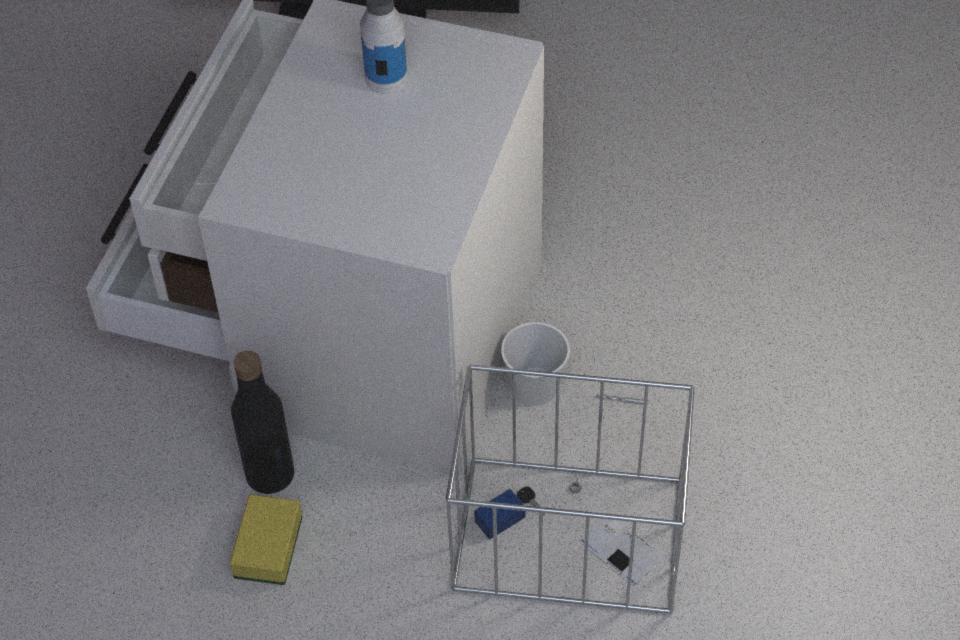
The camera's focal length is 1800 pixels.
Measured from the camera, point (501,143) is 1.99 m away.
The cup at (536,355) sits 2.27 m from the camera.
Along the camera's viewing axis, point (783,35) is 2.65 m out.
Taking depth into account, the sponge at (266,539) and point (67,407) are 0.35 m apart.
